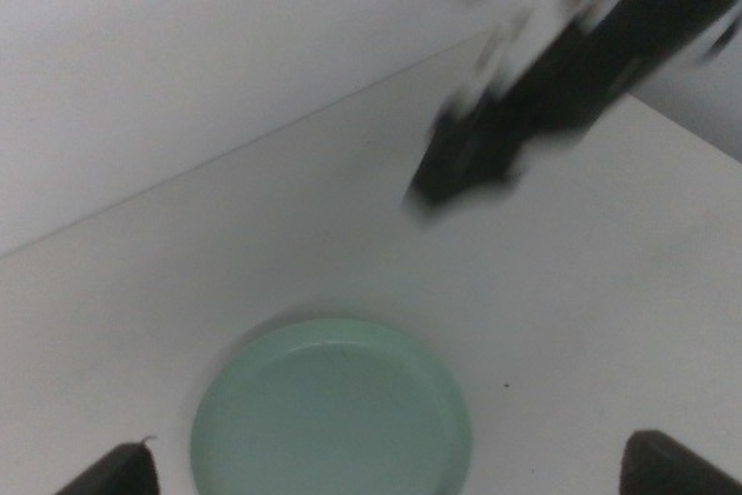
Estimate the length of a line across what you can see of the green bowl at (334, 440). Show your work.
Actual size ≈ 19.4 cm
Opposite edges: (190, 447), (469, 447)
Size in pixels = 469 − 190 = 279 px
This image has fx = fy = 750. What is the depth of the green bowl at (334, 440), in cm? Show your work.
Depth = focal length × actual size ÷ size in pixels = 750 × 19.4 ÷ 279 = 52.2 cm
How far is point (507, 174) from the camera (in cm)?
40.8
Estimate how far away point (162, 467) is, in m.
0.529
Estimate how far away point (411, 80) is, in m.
0.843
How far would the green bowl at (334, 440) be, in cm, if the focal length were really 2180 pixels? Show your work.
Depth = focal length × actual size ÷ size in pixels = 2180 × 19.4 ÷ 279 = 151.6 cm
